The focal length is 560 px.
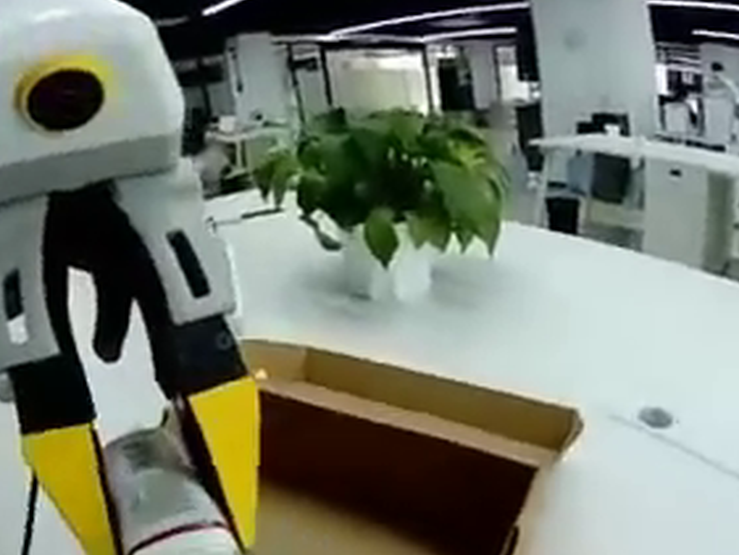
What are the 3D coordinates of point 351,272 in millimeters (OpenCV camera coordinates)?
(-28, -8, 861)

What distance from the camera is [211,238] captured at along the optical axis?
0.17m

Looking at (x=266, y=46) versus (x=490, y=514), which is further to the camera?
(x=266, y=46)

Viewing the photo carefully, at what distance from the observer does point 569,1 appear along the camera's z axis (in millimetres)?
4632

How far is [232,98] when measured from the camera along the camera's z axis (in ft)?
19.80

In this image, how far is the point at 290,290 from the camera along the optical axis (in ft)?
3.06

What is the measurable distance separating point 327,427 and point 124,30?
0.34 meters

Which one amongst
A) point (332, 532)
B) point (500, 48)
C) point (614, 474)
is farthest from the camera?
point (500, 48)

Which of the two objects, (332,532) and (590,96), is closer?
(332,532)

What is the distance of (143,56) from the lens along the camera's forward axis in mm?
137

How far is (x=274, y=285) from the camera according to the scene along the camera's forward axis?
0.96m

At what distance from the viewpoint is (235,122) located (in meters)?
5.83

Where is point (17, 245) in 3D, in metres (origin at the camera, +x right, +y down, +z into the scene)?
(-0.108, -0.014, 0.149)

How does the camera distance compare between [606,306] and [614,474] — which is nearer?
[614,474]

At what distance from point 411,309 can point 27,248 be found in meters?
0.70

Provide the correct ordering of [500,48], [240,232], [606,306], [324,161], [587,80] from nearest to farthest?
1. [324,161]
2. [606,306]
3. [240,232]
4. [587,80]
5. [500,48]

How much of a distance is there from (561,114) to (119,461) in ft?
18.23

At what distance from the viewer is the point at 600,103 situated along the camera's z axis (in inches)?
187.46

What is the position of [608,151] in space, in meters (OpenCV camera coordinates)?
(1.525, -0.816, 3.198)

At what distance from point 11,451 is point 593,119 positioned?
5042 millimetres

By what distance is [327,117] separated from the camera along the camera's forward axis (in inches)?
31.44

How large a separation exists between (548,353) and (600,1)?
5077 millimetres

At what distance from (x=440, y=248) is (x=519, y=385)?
0.837 feet
